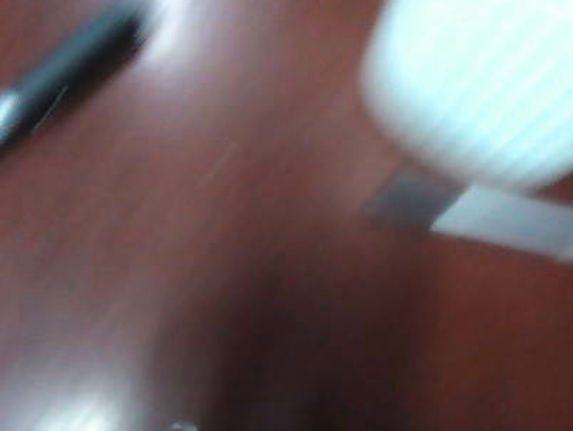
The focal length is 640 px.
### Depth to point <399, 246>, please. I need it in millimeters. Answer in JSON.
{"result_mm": 210}

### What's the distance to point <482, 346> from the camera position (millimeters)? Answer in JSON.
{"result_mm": 203}

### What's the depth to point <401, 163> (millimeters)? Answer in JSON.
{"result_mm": 218}

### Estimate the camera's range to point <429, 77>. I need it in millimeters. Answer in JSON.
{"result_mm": 183}

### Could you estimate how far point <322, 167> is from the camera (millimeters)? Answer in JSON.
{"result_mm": 215}

